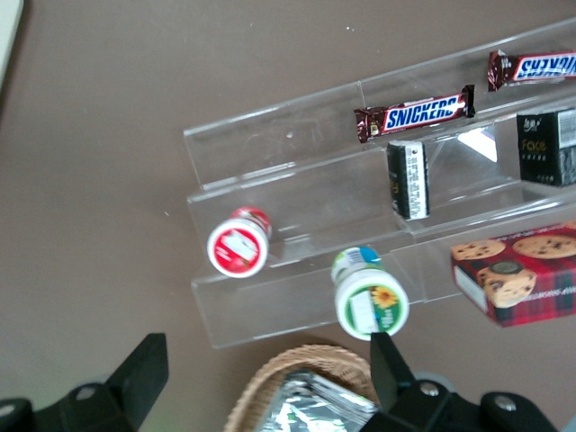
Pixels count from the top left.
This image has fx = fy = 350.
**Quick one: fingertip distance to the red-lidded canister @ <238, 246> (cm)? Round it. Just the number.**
17

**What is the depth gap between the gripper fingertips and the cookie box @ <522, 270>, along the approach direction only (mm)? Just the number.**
114

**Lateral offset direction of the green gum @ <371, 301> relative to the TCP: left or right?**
right

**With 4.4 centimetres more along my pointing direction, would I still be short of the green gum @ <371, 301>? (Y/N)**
Y.

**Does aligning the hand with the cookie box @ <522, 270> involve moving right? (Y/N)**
Y.

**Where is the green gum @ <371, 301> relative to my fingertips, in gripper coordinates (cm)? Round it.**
7 to the right, then 3 down, then 11 forward

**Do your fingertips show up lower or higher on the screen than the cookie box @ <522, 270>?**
Lower.

